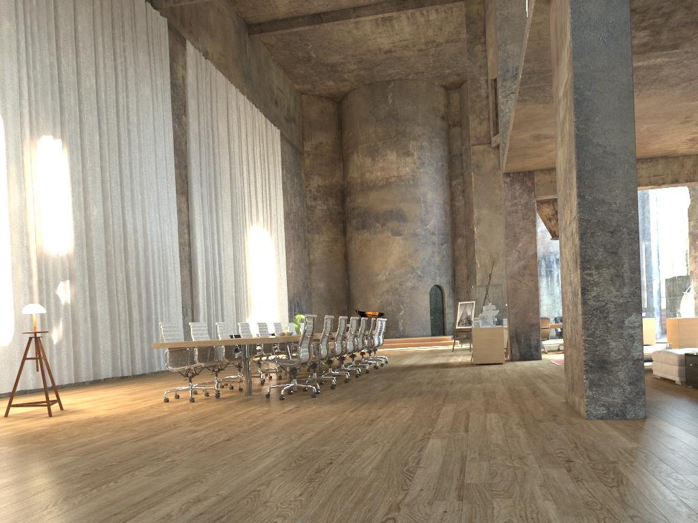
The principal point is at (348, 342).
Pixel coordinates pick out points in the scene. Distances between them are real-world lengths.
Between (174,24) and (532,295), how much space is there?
1151 cm

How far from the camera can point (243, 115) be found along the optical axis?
64.1 feet

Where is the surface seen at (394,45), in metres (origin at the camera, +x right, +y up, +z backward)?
(1.73, 11.33, -22.82)

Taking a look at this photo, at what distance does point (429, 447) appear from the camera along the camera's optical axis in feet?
13.0

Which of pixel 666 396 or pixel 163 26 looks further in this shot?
pixel 163 26

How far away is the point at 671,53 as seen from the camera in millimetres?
6997

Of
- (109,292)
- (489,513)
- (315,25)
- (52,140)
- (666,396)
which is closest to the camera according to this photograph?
(489,513)

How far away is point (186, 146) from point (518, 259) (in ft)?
30.4

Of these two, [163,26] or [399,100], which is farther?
[399,100]

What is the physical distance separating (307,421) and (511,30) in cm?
1042

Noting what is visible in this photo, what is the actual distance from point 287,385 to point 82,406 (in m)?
2.63

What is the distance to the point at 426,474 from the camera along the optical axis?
10.6ft

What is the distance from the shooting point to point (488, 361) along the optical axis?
11530mm

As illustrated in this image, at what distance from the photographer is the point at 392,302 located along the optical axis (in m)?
26.3

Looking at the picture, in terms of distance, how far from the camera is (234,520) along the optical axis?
261cm

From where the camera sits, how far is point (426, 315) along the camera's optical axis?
2632 centimetres

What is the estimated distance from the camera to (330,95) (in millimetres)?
27406

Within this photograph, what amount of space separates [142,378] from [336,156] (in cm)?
1869

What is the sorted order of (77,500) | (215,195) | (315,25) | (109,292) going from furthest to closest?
(315,25) → (215,195) → (109,292) → (77,500)

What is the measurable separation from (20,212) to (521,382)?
8.24m

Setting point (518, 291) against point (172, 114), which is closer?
point (518, 291)

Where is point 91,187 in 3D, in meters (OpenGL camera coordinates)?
(-4.98, 3.00, -11.59)

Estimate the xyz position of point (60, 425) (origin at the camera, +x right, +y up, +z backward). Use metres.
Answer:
(-2.86, -0.82, -5.94)
